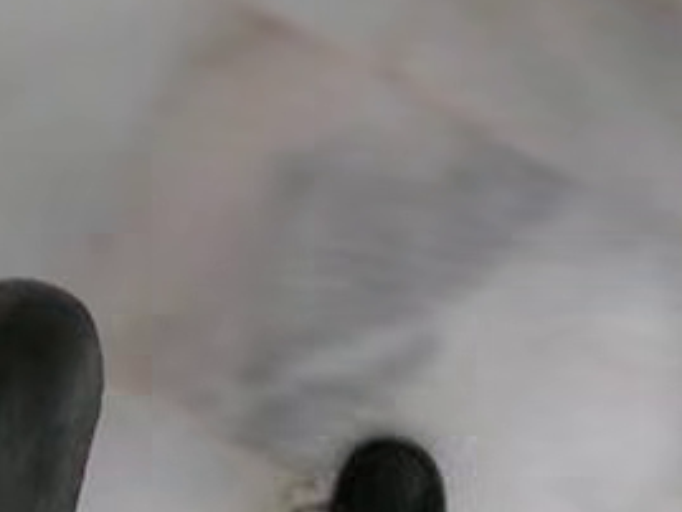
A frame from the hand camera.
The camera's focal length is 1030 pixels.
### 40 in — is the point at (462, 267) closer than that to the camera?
yes

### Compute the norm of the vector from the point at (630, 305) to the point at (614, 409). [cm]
Taking depth into account, the point at (630, 305) and the point at (614, 409) are 6.4 cm apart.

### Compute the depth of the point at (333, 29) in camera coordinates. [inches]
Looking through the camera, the point at (333, 29) is about 26.0 in away.

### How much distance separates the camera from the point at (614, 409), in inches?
The point at (614, 409) has a depth from the camera of 24.6 in.

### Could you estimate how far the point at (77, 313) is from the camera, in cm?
From the lens, the point at (77, 313) is about 10.2 cm away.

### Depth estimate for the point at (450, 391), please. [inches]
From the viewpoint of this photo, the point at (450, 391) is 24.7 in away.

